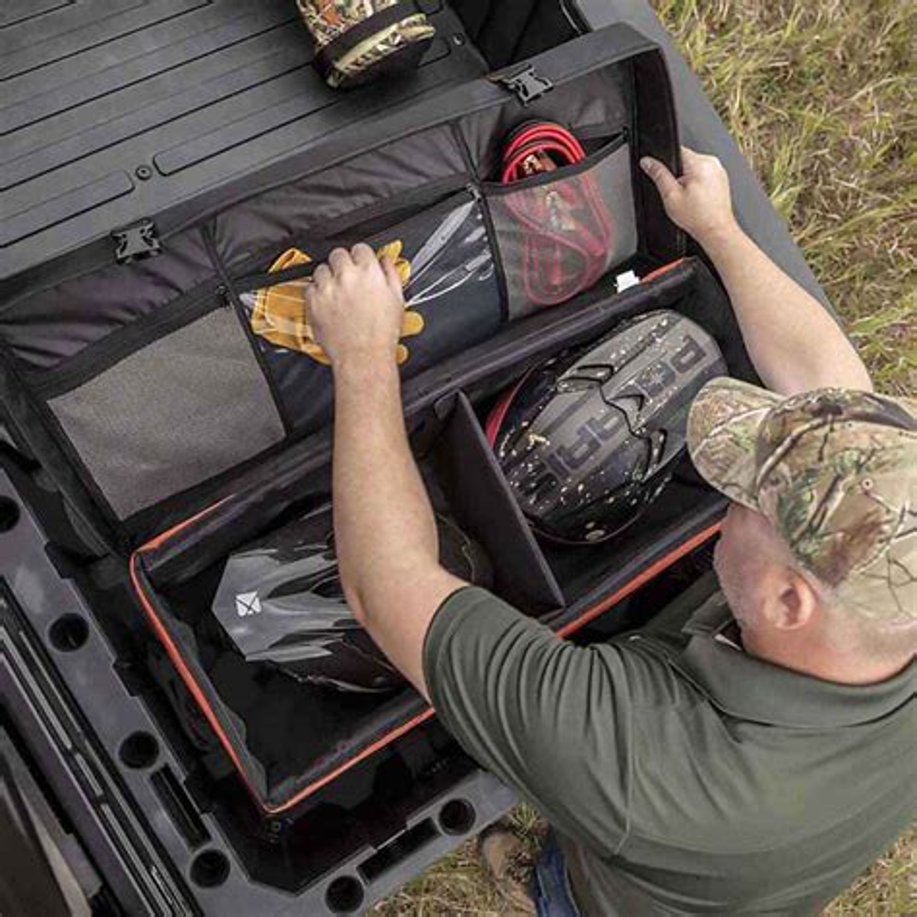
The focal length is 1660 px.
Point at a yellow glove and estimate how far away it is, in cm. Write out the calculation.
Pixel: (293, 312)
Edge pixels: (252, 314), (418, 312)
Span in the image = √((418 - 252)² + (314 - 312)²) = 166 px
Physical span ≈ 19.4 cm
Distance from the camera = focal length · physical span / span in the image = 1660 · 19.4 / 166 = 194.0 cm
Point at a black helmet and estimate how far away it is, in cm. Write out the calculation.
Pixel: (314, 604)
Edge pixels: (215, 614), (490, 581)
Span in the image = √((490 - 215)² + (614 - 581)²) = 277 px
Physical span ≈ 32.2 cm
Distance from the camera = focal length · physical span / span in the image = 1660 · 32.2 / 277 = 193.0 cm
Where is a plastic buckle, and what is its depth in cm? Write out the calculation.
Pixel: (525, 84)
Edge pixels: (494, 80), (552, 88)
Span in the image = √((552 - 494)² + (88 - 80)²) = 59 px
Physical span ≈ 6.9 cm
Distance from the camera = focal length · physical span / span in the image = 1660 · 6.9 / 59 = 194.1 cm
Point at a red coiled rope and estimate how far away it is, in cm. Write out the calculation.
Pixel: (556, 215)
Edge pixels: (538, 122), (571, 296)
Span in the image = √((571 - 538)² + (296 - 122)²) = 177 px
Physical span ≈ 21.7 cm
Distance from the camera = focal length · physical span / span in the image = 1660 · 21.7 / 177 = 203.5 cm
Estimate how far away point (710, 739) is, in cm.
162.4
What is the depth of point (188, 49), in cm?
228.7
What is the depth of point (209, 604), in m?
1.987
